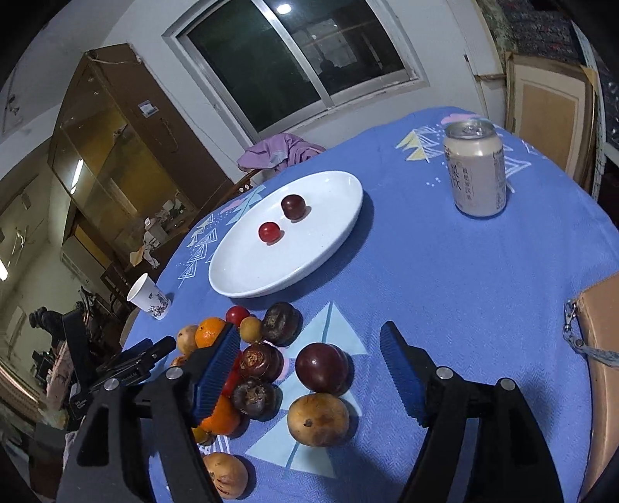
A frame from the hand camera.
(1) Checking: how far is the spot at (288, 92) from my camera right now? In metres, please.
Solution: 1.177m
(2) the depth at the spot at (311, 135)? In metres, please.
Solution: 1.255m
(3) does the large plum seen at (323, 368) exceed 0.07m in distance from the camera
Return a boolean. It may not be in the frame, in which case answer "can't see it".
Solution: True
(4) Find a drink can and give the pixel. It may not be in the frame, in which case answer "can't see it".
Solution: (476, 170)
